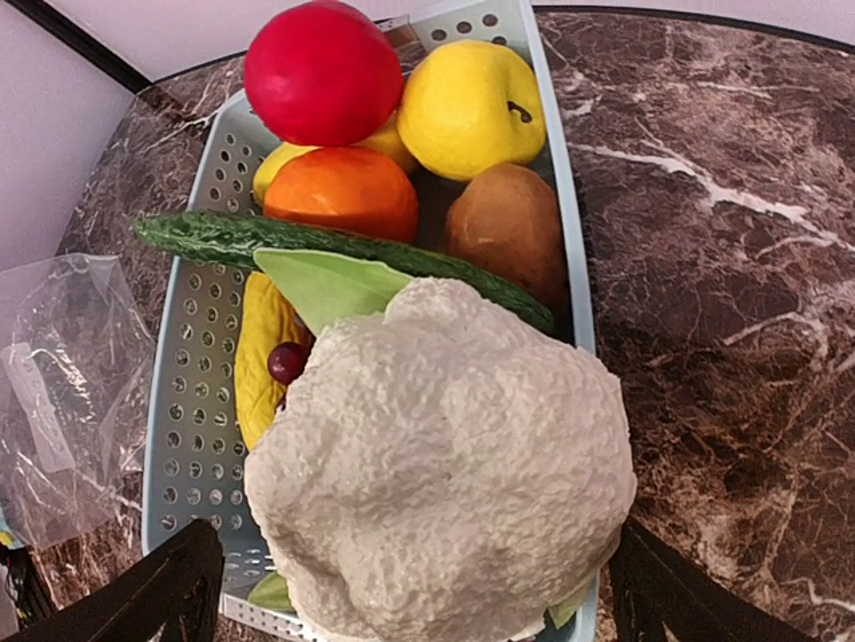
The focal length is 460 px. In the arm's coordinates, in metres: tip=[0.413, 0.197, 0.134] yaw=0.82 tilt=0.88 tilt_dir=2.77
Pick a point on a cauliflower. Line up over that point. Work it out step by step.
Cauliflower: pixel (441, 482)
Where the gripper would land: (416, 554)
Offset right in the image ~ 0.010 m
Offset up in the image ~ 0.016 m
Image right, in the arm's axes = (cos(yaw), sin(yaw)) = (cos(0.82), sin(0.82)) = (0.682, 0.731)
Image up, in the arm's axes = (-sin(yaw), cos(yaw)) = (-0.731, 0.682)
Move = offset right * image right + offset up * image up = 0.010 * (0.682, 0.731) + 0.016 * (-0.731, 0.682) = (-0.005, 0.018) m
Goal = tip + move = (0.413, 0.197) + (-0.005, 0.018) = (0.408, 0.215) m
Length of the move = sqrt((-0.005)**2 + 0.018**2) = 0.019 m
Lined up before moving (within 0.02 m)? 0.019 < 0.02, so yes
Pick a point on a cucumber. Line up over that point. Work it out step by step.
Cucumber: pixel (206, 237)
Where the gripper would land: (416, 554)
Offset right in the image ~ -0.122 m
Offset up in the image ~ 0.125 m
Image right, in the arm's axes = (cos(yaw), sin(yaw)) = (cos(0.82), sin(0.82)) = (0.682, 0.731)
Image up, in the arm's axes = (-sin(yaw), cos(yaw)) = (-0.731, 0.682)
Move = offset right * image right + offset up * image up = -0.122 * (0.682, 0.731) + 0.125 * (-0.731, 0.682) = (-0.175, -0.004) m
Goal = tip + move = (0.413, 0.197) + (-0.175, -0.004) = (0.238, 0.193) m
Length of the move = sqrt((-0.175)**2 + (-0.004)**2) = 0.175 m
Lined up before moving (within 0.02 m)? 0.175 >= 0.02, so no
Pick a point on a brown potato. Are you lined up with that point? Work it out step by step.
Brown potato: pixel (502, 224)
Where the gripper would land: (416, 554)
Offset right in the image ~ 0.012 m
Offset up in the image ~ 0.113 m
Image right, in the arm's axes = (cos(yaw), sin(yaw)) = (cos(0.82), sin(0.82)) = (0.682, 0.731)
Image up, in the arm's axes = (-sin(yaw), cos(yaw)) = (-0.731, 0.682)
Move = offset right * image right + offset up * image up = 0.012 * (0.682, 0.731) + 0.113 * (-0.731, 0.682) = (-0.074, 0.086) m
Goal = tip + move = (0.413, 0.197) + (-0.074, 0.086) = (0.339, 0.283) m
Length of the move = sqrt((-0.074)**2 + 0.086**2) = 0.113 m
Lined up (within 0.02 m)? 0.113 >= 0.02, so no
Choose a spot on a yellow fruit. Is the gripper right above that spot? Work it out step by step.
Yellow fruit: pixel (470, 113)
Where the gripper would land: (416, 554)
Offset right in the image ~ 0.007 m
Offset up in the image ~ 0.170 m
Image right, in the arm's axes = (cos(yaw), sin(yaw)) = (cos(0.82), sin(0.82)) = (0.682, 0.731)
Image up, in the arm's axes = (-sin(yaw), cos(yaw)) = (-0.731, 0.682)
Move = offset right * image right + offset up * image up = 0.007 * (0.682, 0.731) + 0.170 * (-0.731, 0.682) = (-0.119, 0.121) m
Goal = tip + move = (0.413, 0.197) + (-0.119, 0.121) = (0.294, 0.318) m
Length of the move = sqrt((-0.119)**2 + 0.121**2) = 0.170 m
Lined up (within 0.02 m)? 0.170 >= 0.02, so no
